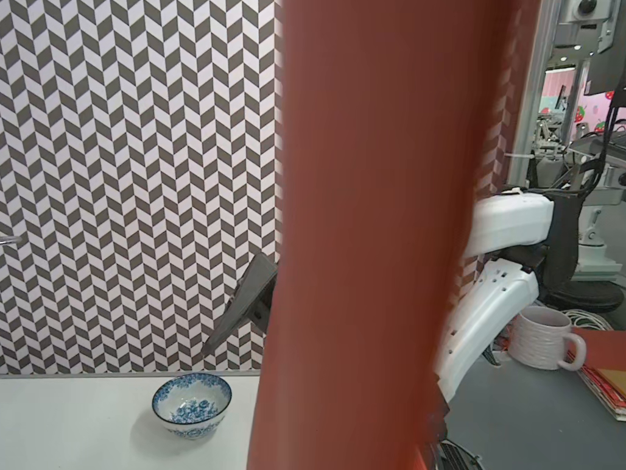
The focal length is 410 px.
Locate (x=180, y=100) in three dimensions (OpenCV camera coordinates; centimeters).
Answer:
(-22.1, -20.7, 68.5)

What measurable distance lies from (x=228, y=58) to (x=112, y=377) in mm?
565

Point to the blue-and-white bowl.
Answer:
(190, 406)

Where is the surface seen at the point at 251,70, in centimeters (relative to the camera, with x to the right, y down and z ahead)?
(-10.2, -25.0, 68.8)

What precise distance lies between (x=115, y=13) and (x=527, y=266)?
26.98 inches

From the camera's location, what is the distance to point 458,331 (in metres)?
0.525

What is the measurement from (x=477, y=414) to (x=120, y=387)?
60.3 centimetres

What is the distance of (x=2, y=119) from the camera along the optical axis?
2.138ft

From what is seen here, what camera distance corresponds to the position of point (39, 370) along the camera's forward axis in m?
0.774

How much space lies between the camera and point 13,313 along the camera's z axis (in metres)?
0.736

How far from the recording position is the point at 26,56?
2.080 feet

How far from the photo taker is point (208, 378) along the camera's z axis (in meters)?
0.639

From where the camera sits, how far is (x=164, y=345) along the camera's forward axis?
0.798 m

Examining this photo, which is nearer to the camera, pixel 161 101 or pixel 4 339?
pixel 161 101

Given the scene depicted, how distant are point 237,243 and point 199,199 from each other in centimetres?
10.3

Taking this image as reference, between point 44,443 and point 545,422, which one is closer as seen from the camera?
point 44,443

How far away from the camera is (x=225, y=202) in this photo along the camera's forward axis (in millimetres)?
738

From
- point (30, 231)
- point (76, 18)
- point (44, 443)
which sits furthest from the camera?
point (30, 231)
